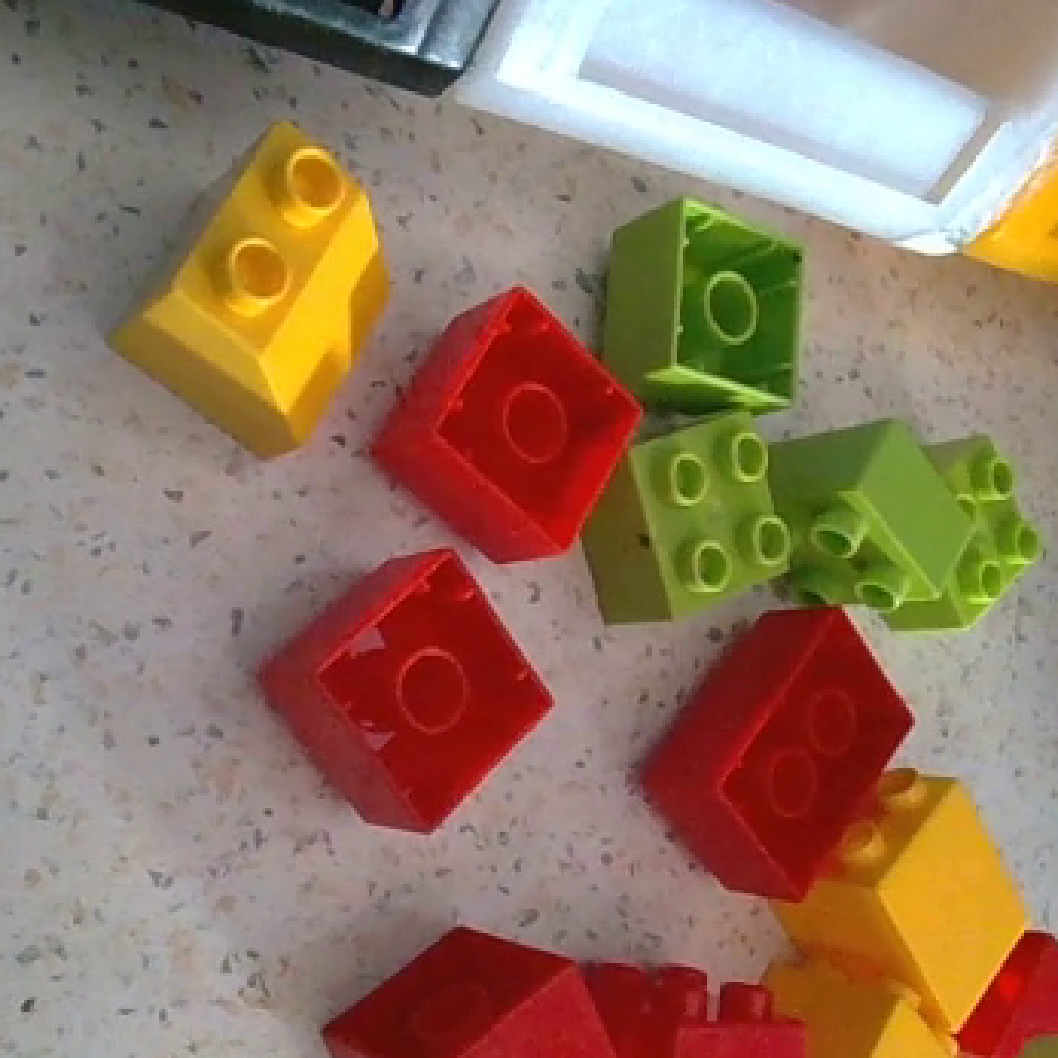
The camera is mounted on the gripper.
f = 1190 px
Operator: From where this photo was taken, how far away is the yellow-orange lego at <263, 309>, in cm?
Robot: 16.1
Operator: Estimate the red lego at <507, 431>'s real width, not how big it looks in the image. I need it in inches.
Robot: 1.4
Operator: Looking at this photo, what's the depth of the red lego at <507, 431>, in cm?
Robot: 18.9
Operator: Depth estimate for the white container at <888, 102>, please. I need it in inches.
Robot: 8.2
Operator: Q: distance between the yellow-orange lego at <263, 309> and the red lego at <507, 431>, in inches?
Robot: 1.8
